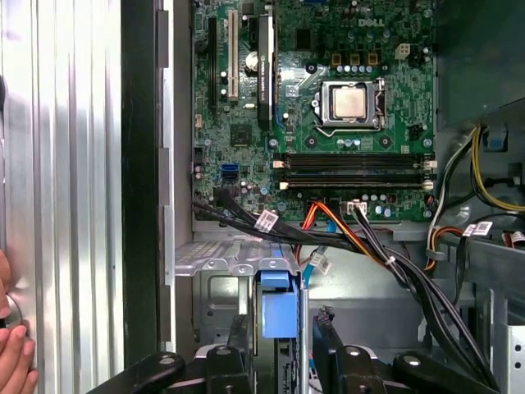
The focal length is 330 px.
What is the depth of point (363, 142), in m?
0.33
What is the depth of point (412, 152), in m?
0.33
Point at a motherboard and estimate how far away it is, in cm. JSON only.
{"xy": [314, 89], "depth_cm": 32.8}
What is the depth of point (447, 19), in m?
0.31
